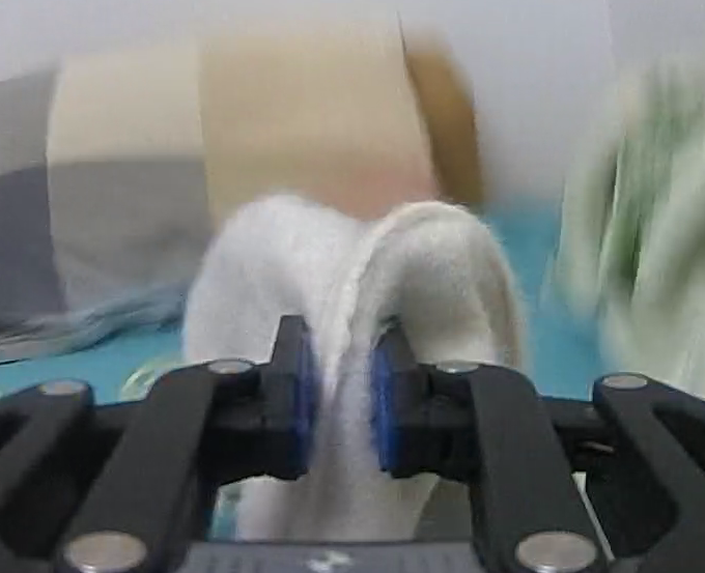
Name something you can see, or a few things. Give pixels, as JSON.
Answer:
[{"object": "white sleeve", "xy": [425, 253]}]

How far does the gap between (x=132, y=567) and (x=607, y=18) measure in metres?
0.986

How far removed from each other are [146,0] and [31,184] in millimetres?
311

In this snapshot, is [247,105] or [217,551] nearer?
[217,551]

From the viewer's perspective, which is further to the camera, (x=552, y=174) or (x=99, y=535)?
(x=552, y=174)

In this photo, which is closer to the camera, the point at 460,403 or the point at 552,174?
the point at 460,403

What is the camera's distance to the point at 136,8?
2.893 feet

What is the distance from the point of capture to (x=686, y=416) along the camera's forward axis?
8.5 cm

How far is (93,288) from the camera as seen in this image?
67.9 cm

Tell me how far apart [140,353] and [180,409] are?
58.2cm

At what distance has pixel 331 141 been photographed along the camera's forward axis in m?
0.727

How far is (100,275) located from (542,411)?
0.645 metres

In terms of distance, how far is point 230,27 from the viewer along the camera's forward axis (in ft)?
2.897

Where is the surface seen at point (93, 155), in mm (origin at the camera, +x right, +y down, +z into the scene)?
(-254, -124, 719)

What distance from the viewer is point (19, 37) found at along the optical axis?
89.2cm

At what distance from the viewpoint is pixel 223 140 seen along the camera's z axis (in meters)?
0.725

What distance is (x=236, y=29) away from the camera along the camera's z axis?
0.809 m

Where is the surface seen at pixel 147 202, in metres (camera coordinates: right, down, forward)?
(-0.192, -0.076, 0.704)
